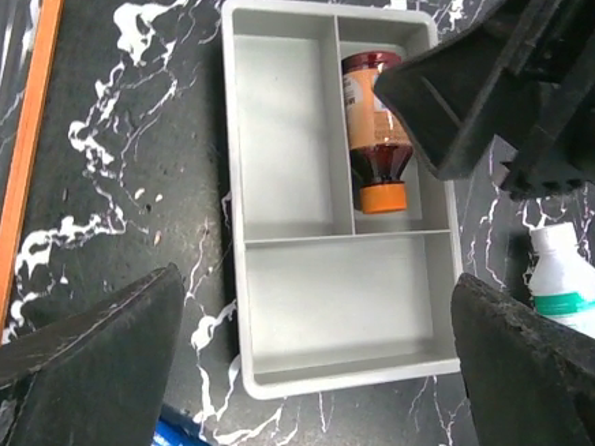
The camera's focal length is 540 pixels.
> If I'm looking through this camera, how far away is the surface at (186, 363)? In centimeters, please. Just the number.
32
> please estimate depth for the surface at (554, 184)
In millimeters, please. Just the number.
226
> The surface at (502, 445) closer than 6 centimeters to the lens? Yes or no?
no
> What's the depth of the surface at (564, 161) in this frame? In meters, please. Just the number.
0.21
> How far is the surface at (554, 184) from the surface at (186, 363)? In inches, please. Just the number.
9
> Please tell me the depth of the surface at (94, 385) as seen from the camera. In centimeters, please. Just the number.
10
